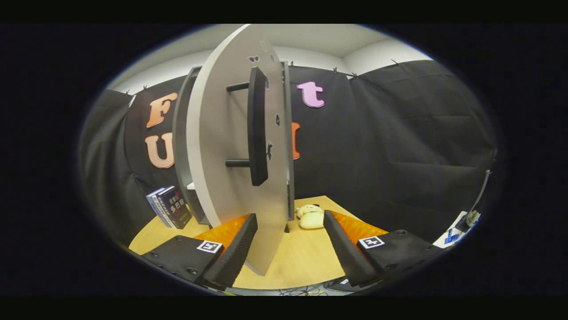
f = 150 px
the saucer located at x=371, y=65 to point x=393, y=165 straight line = not in view
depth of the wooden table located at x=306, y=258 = 44.3 centimeters
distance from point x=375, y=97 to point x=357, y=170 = 73.6 centimeters
